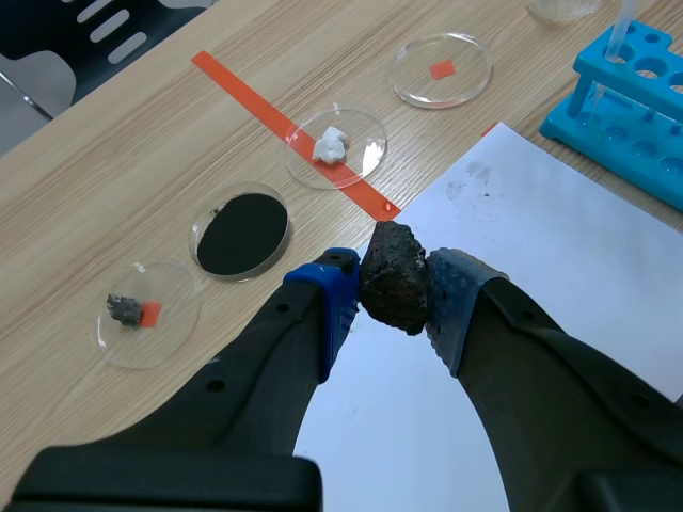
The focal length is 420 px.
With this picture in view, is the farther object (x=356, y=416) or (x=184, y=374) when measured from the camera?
(x=184, y=374)

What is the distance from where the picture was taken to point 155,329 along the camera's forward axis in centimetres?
33.1

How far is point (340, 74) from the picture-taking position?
1.357 ft

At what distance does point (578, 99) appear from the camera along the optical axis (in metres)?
0.309

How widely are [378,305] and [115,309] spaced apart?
0.855 ft

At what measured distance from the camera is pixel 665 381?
24.8cm

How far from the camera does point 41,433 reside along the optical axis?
0.311 metres

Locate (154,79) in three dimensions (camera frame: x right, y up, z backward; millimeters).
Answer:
(-215, 207, -467)

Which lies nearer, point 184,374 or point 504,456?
point 504,456

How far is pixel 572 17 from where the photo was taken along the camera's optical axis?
15.06 inches

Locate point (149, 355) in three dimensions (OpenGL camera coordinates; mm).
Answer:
(-151, -71, -322)

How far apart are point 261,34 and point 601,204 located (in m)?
0.386

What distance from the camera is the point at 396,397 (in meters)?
0.274

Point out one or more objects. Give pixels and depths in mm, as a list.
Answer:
- iron filings [243, 232]: 350 mm
- red-mark dish [470, 82]: 375 mm

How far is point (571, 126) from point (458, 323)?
274 mm

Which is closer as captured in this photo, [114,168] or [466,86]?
[466,86]

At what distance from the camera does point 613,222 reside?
295mm

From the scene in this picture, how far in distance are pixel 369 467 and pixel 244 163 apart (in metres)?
0.276
